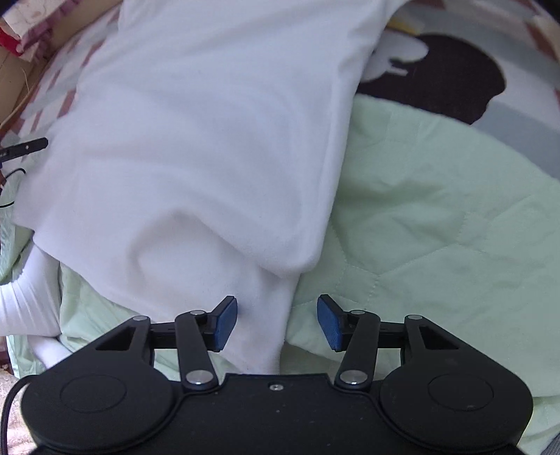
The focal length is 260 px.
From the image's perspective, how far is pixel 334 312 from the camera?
0.349 feet

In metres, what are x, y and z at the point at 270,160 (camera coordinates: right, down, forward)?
(-0.003, -0.049, 0.145)

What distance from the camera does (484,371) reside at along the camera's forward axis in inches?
1.90

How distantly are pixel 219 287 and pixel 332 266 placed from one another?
7.3 centimetres

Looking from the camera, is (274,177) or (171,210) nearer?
(274,177)

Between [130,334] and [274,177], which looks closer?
[130,334]

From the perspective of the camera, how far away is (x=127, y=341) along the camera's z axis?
0.079 meters

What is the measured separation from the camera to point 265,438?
40 mm

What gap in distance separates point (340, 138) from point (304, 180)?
0.097ft

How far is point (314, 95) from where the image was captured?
13.6 cm

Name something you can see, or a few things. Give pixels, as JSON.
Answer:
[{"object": "white sleeve", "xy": [28, 301]}]

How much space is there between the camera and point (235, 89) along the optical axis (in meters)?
0.160

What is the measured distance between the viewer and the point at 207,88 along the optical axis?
17.8 cm

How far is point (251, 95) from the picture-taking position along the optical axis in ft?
0.505

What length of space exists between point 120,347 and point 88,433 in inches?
1.86

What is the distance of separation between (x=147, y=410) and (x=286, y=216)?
0.363 feet

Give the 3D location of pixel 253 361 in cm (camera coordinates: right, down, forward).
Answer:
(-1.2, 6.8, 14.4)

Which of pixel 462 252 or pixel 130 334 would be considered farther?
pixel 462 252
